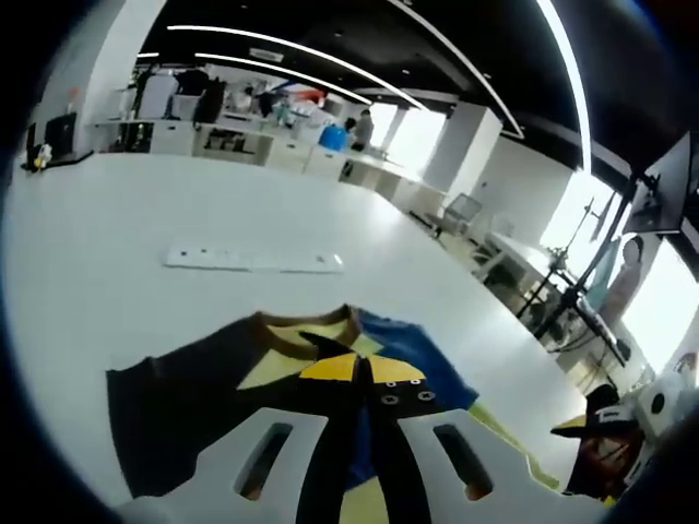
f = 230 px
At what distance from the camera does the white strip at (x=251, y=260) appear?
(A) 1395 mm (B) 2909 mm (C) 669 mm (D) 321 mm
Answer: D
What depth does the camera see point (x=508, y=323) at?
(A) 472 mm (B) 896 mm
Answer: A
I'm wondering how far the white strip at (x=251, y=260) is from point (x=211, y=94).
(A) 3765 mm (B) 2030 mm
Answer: B
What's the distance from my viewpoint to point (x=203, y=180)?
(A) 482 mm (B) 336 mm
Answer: A
